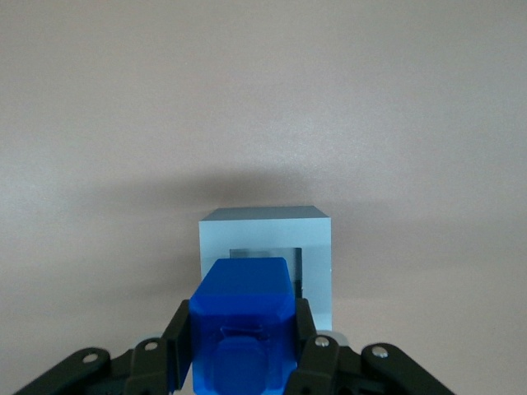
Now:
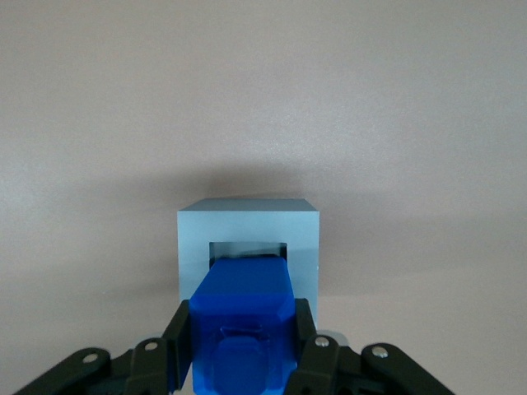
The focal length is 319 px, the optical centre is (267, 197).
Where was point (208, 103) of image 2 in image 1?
[231, 115]
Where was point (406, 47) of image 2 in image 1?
[417, 66]
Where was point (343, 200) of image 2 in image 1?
[357, 208]
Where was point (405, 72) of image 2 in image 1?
[416, 89]
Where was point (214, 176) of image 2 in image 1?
[235, 184]
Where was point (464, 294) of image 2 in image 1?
[469, 299]
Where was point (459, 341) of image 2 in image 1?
[465, 344]
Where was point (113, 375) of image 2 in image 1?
on the gripper
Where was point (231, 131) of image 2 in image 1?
[252, 141]
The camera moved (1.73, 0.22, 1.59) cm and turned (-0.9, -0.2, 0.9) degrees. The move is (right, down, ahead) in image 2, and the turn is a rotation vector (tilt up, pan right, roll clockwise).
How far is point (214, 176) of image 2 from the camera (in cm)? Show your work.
Match in image 1: (235, 184)
Lens distortion: small
Corrected for the turn = (235, 184) rotated by (0.9, 0.2, -0.9) degrees = (236, 179)
Disparity in x = 236 - 214 = 22 px
Pixels from centre = 236 - 267 = -31 px
Depth = (focal length * move right - pixels from centre * move ahead) / disparity = (319 * 1.73 - (-31) * 1.59) / 22 = (551.87 - (-49.29)) / 22 = 601.16 / 22 = 27.3 cm
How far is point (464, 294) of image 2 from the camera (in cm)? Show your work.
Match in image 1: (469, 299)
Lens distortion: small
Corrected for the turn = (469, 299) rotated by (0.9, 0.2, -0.9) degrees = (471, 291)
Disparity in x = 471 - 464 = 7 px, too small to triangulate
Estimated depth ≈ 29.2 cm
